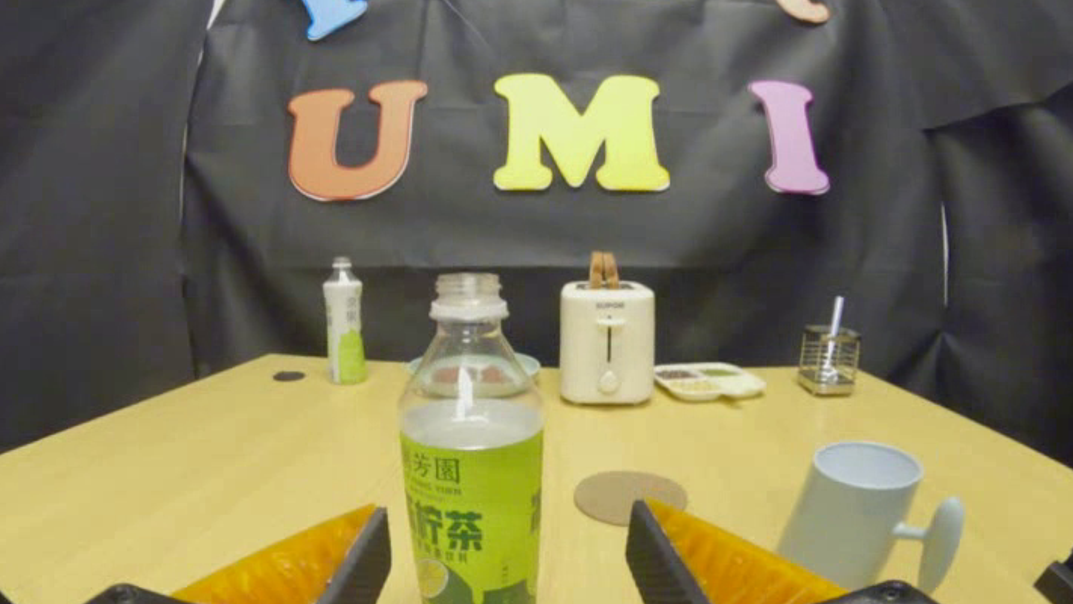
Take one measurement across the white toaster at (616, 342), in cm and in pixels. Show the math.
True span ≈ 12.2 cm
Edge pixels: (560, 342), (654, 342)
Span in the image = 654 − 560 = 94 px
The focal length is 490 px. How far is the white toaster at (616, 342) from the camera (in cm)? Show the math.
Distance from the camera = focal length × true span / span in the image = 490 × 12.2 / 94 = 63.6 cm
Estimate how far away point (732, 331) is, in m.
0.909
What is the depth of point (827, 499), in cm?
20.3
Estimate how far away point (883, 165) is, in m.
0.847
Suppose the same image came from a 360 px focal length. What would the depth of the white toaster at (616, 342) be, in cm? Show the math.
Distance from the camera = focal length × true span / span in the image = 360 × 12.2 / 94 = 46.7 cm
